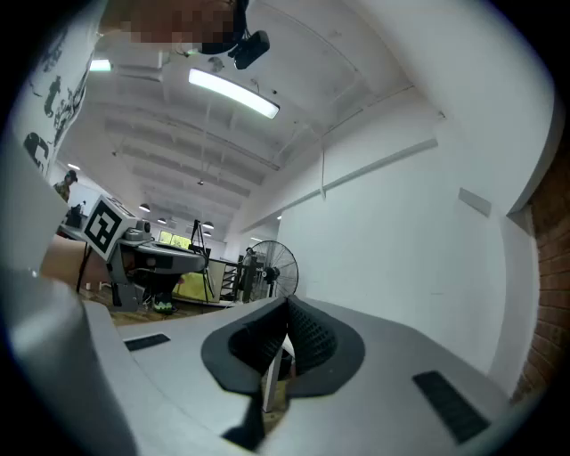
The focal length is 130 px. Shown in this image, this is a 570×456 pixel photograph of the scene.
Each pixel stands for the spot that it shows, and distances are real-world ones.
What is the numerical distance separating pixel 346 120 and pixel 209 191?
528.9 cm

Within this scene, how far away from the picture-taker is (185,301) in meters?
2.086

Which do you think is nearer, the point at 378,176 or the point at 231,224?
the point at 378,176

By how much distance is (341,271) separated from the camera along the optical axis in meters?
1.125

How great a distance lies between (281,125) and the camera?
86.26 inches

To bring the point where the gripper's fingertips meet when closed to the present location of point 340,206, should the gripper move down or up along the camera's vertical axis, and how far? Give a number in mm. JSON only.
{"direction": "up", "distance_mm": 269}

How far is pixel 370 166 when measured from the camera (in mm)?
1143

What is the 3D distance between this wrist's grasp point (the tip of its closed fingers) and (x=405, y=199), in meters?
1.187

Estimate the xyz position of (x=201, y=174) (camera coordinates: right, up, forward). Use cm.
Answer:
(-287.0, 177.4, 395.2)

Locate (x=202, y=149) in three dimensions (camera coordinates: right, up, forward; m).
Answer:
(-1.858, 1.714, 2.457)

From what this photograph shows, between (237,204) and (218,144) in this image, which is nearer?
(218,144)

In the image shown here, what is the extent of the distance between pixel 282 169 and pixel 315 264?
7.855 feet

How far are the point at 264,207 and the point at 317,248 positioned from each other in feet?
6.638

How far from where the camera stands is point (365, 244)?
1.013 m

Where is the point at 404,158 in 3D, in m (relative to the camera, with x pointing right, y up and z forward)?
(1.028, 0.593, 0.864)

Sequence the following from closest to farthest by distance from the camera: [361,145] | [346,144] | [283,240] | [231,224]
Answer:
[361,145], [346,144], [283,240], [231,224]

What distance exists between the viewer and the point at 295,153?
8.662 feet

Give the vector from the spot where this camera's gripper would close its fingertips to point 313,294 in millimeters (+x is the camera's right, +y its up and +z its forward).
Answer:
(285, -657, 1192)

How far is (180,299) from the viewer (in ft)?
6.579

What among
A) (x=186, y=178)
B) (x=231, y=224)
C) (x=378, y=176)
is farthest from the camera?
(x=231, y=224)

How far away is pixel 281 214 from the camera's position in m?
2.476

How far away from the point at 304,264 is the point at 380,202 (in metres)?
1.052

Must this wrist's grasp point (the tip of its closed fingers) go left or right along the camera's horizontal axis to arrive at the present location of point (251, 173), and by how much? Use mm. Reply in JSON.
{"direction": "left", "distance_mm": 1070}

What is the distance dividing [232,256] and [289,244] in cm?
371.9

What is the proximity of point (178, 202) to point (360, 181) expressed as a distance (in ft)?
23.072

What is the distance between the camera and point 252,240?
15.607 feet

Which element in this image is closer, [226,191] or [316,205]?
[316,205]
